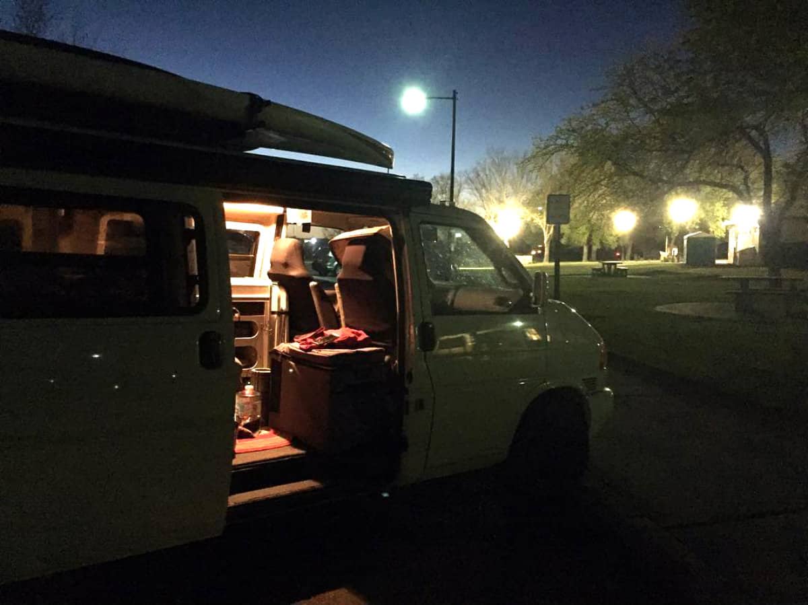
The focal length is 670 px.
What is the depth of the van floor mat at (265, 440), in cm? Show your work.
Edges: (234, 449), (289, 440)
Physical size: about 37.0 cm
Size in the image = sqrt((289 - 234)^2 + (449 - 440)^2) = 56 px
Distance from the camera = focal length * physical size / size in the image = 670 * 37.0 / 56 = 442.7 cm
